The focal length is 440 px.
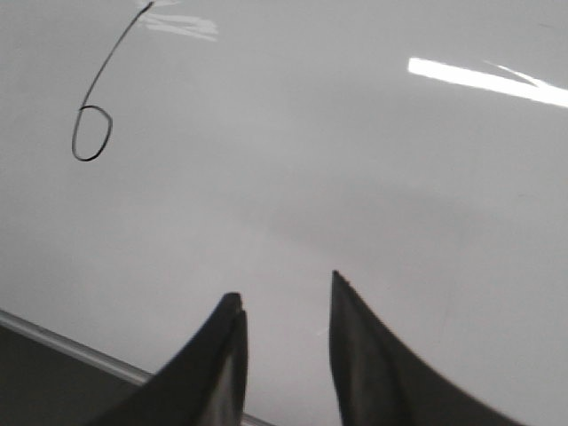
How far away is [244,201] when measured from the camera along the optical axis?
13.29 inches

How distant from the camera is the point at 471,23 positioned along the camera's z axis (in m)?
0.263

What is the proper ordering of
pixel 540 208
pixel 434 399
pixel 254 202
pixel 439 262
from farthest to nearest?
pixel 254 202 > pixel 439 262 > pixel 540 208 > pixel 434 399

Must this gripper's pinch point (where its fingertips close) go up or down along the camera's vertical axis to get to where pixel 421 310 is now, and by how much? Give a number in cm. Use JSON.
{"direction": "down", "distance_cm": 4.3}

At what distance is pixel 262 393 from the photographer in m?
0.370

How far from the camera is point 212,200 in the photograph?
13.65 inches

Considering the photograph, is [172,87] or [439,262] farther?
[172,87]

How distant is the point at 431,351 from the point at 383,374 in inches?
10.44

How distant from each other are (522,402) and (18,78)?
47.4cm

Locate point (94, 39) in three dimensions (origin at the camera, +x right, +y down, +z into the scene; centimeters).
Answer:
(-15.0, -13.2, 35.5)

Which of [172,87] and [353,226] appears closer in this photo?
[353,226]

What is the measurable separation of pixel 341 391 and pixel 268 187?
0.235m

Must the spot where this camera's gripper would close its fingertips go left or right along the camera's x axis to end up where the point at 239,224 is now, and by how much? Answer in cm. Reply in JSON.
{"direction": "left", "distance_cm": 3.6}

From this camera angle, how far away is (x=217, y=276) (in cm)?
35.9

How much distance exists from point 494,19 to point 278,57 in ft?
0.448

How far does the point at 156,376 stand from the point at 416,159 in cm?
24.8

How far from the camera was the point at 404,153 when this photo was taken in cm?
29.2

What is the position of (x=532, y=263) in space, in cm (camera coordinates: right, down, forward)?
(15.8, 3.8, 27.9)

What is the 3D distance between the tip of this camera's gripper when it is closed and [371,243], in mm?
204

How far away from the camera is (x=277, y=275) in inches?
13.43

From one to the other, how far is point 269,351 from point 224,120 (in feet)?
0.622

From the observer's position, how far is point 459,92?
274 mm

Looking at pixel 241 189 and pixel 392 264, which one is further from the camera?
pixel 241 189

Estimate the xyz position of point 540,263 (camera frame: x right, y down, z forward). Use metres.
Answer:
(0.163, 0.038, 0.277)

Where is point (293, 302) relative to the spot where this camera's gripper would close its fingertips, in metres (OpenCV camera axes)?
(0.006, 0.046, 0.225)

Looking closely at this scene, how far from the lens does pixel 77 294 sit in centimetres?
41.7

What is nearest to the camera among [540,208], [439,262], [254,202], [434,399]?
[434,399]
